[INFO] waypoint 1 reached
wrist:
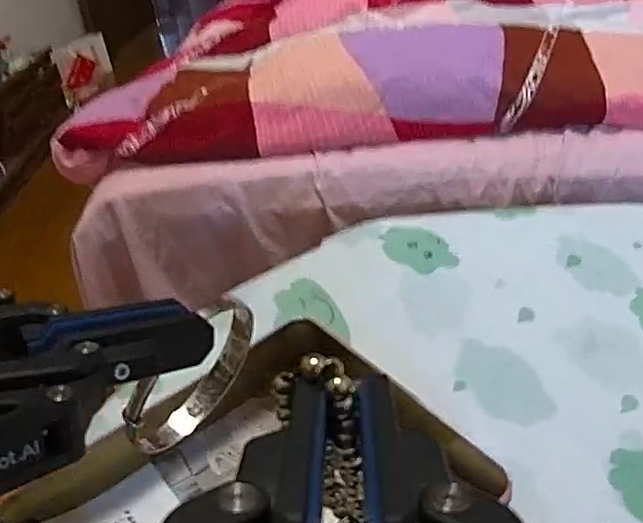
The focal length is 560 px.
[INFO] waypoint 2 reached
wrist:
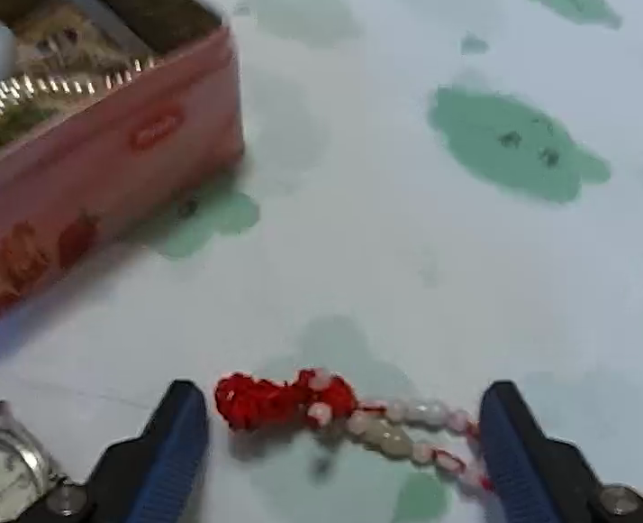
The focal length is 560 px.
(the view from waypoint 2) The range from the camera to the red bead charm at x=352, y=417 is 0.124 m.
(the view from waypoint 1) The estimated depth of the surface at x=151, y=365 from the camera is 0.164 m.
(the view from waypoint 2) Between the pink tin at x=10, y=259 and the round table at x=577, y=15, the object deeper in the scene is the round table.
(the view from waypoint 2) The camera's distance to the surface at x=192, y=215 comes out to 0.162 m.
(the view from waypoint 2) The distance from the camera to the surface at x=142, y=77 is 0.126 m.
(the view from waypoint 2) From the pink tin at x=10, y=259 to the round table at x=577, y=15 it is 0.249 m.
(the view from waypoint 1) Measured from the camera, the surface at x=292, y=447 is 0.094 m away.
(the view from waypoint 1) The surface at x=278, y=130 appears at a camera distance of 0.824 m.
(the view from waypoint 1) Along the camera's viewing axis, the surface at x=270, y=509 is 0.079 m out.
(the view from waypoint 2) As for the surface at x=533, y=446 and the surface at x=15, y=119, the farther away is the surface at x=15, y=119.
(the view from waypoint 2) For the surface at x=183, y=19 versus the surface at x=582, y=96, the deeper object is the surface at x=582, y=96.
